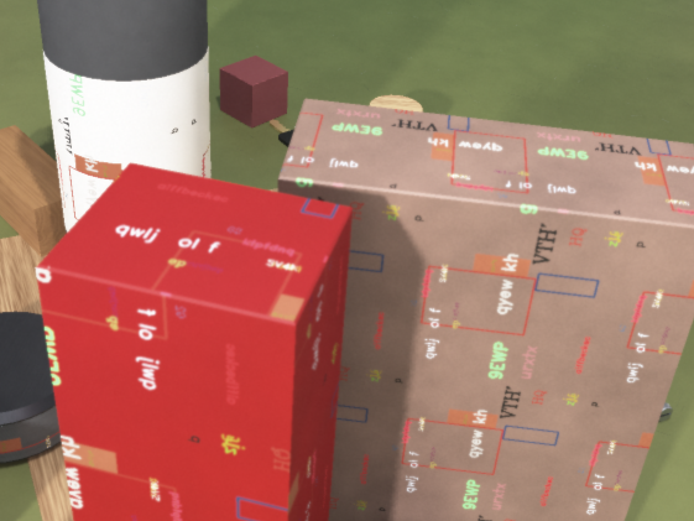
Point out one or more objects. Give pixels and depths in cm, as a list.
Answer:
- block (19,185): 64.7 cm
- box (198,387): 30.6 cm

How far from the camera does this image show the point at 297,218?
32.2 centimetres

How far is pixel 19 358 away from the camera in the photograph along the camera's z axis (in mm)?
523

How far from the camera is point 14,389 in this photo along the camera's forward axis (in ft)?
1.66

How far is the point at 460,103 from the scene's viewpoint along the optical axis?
857 mm

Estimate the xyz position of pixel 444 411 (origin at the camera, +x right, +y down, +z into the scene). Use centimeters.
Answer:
(4.1, 6.2, 41.2)

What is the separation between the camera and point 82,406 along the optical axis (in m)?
0.33

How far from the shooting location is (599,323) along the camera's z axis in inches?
14.79

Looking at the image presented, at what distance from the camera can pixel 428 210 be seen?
355 mm

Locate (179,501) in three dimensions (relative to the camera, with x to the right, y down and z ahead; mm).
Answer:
(-56, 81, 341)

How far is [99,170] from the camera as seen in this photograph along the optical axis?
21.71 inches

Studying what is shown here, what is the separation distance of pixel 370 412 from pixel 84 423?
0.426 ft
